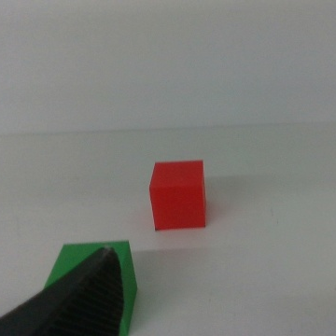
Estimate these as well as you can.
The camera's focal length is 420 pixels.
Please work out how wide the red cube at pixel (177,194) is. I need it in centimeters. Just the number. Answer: 5.1
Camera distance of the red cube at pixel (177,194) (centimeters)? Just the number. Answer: 39.2
